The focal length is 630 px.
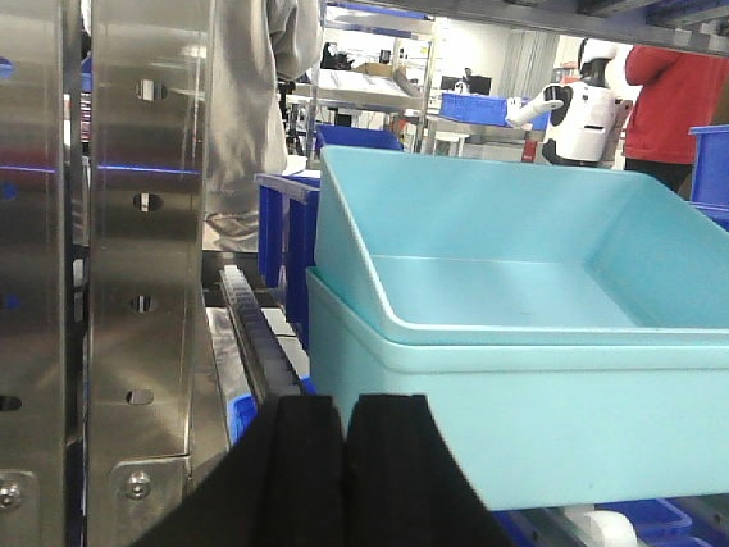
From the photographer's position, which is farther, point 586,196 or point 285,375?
point 586,196

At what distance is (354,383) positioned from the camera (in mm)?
388

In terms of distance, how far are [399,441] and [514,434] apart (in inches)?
11.60

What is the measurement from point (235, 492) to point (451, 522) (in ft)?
0.099

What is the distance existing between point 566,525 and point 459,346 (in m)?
0.162

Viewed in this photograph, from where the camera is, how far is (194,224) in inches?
11.16

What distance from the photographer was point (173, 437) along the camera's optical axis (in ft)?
1.034

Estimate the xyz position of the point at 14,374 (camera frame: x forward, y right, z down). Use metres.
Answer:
(0.264, -0.148, 0.043)

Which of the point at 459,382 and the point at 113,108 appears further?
the point at 459,382

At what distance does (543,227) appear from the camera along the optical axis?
0.595m

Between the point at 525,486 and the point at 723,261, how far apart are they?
274mm

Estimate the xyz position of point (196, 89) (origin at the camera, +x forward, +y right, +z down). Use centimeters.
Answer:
(25.8, -7.0, -7.7)

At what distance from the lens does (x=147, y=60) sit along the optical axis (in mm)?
247

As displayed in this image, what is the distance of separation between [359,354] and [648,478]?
0.703ft

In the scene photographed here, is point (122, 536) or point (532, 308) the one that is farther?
point (532, 308)

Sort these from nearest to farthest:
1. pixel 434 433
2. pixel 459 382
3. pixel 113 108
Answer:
1. pixel 434 433
2. pixel 113 108
3. pixel 459 382

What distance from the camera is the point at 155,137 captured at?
0.258 m

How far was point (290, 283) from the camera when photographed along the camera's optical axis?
1.856ft

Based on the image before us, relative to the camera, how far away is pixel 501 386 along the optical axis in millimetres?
361

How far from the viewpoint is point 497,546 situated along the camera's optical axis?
83 millimetres

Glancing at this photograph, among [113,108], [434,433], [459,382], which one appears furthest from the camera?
[459,382]

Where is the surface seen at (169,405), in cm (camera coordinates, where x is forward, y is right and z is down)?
(30.7, -9.5, 6.4)

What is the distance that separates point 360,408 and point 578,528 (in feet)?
1.169
